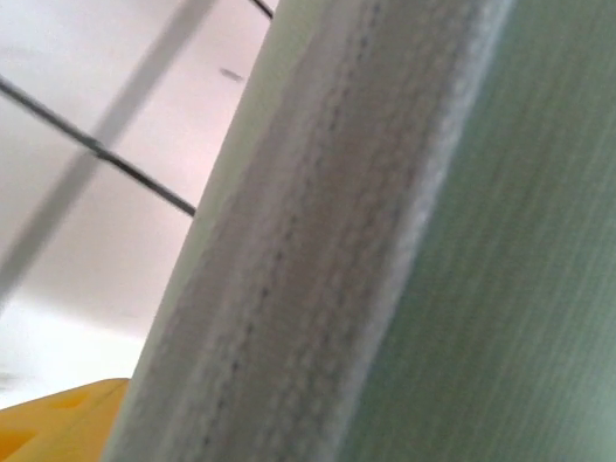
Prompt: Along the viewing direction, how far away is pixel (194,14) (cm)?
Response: I'd say 19.5 centimeters.

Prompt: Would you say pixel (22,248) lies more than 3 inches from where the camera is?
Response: Yes.

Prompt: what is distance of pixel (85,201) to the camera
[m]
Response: The camera is 0.169 meters from pixel (85,201).

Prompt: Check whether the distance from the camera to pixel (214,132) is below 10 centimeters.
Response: No.

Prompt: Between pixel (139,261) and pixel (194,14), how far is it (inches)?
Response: Straight line: 4.1 inches.

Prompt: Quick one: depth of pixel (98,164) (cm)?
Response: Maybe 17.1 centimeters.

